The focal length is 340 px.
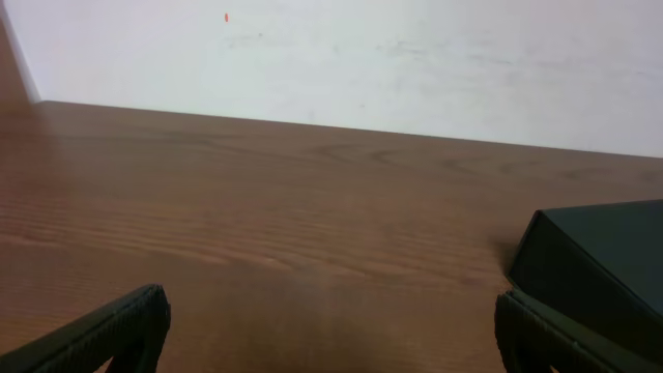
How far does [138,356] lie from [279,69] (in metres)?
0.543

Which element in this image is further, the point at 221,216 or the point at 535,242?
the point at 221,216

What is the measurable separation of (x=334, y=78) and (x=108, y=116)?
0.403 metres

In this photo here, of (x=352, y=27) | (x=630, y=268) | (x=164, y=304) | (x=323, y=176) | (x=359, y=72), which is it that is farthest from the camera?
(x=359, y=72)

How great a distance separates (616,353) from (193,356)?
0.256 meters

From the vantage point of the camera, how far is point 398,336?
0.270 metres

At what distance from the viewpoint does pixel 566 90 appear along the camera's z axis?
55.4 centimetres

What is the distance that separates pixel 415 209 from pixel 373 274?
12.8cm

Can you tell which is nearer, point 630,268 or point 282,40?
point 630,268

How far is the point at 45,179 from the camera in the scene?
0.414 metres

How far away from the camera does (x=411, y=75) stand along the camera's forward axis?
1.829 feet

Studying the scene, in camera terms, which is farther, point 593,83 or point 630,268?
point 593,83

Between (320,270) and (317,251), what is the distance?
2.7cm

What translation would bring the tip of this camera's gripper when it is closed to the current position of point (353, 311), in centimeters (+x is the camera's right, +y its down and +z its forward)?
(1.8, 7.2, 19.2)

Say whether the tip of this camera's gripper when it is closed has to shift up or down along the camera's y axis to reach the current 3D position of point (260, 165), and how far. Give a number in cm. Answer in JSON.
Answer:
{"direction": "up", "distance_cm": 6.5}

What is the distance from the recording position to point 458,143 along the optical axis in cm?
59.8

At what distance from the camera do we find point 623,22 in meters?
0.498

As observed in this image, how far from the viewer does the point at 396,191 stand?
17.78 inches

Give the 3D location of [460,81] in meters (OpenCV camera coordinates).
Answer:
(0.210, -0.176, 0.558)

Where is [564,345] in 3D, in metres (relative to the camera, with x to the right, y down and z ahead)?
(0.047, 0.033, 0.068)

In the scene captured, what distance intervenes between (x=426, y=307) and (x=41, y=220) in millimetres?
401

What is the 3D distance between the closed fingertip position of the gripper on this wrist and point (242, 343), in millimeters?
194

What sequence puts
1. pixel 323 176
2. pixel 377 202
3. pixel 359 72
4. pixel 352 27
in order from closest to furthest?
1. pixel 377 202
2. pixel 323 176
3. pixel 352 27
4. pixel 359 72

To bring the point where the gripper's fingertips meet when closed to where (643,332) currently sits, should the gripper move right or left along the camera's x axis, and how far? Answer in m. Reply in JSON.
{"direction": "right", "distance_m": 0.195}

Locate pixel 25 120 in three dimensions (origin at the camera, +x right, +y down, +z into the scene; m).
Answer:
(-0.508, -0.109, 0.547)

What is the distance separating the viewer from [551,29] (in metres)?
0.508

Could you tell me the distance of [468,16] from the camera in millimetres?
506
